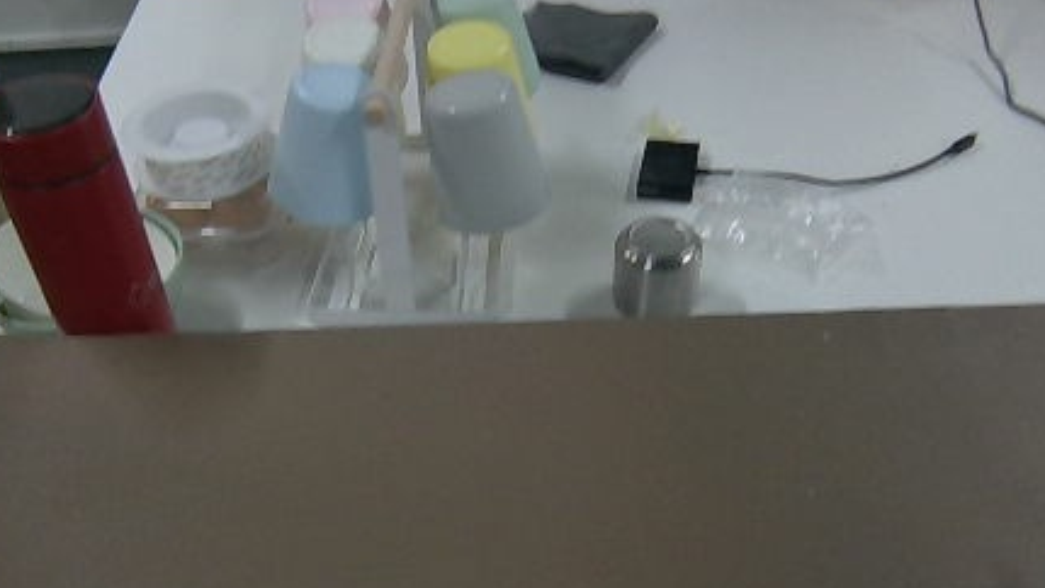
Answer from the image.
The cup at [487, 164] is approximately 6.3 cm in width.
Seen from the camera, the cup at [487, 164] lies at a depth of 67.9 cm.
